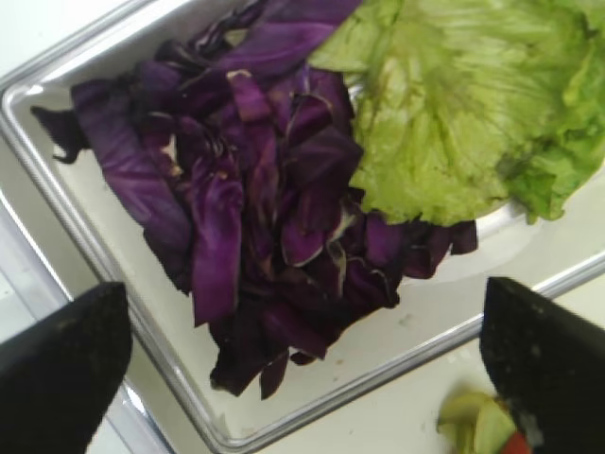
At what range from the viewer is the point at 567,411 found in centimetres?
7.3

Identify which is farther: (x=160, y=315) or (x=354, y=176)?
(x=160, y=315)

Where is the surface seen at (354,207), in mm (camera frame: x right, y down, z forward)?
(19, 1, 173)

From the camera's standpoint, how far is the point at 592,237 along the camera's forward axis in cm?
18.8

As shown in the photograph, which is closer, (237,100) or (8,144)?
(8,144)

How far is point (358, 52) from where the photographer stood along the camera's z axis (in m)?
0.159

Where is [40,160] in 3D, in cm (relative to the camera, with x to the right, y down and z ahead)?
(-7.6, -1.3, 13.5)

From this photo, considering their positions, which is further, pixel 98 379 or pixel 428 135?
pixel 428 135

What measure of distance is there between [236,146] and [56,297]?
10.1 cm

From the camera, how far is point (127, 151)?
0.157m

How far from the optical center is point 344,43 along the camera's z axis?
0.158 m

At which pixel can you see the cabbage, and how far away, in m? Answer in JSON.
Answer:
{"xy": [256, 235], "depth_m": 0.160}

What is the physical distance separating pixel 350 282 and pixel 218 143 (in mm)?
70

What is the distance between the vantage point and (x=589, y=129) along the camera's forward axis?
0.156 meters

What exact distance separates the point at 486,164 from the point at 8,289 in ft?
0.633

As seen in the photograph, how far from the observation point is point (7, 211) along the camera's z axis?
16.2cm

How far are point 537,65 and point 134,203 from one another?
14.4 cm

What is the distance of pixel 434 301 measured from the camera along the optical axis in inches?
7.58
